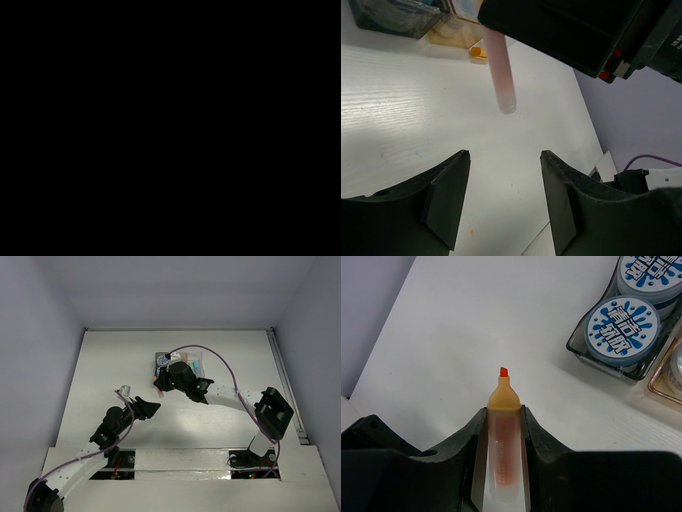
lateral gap from the gripper to the orange stub at pixel <476, 52>: Left: 5.2 cm
end effector advance needed to reach the orange stub at pixel <476, 52>: 23.0 cm
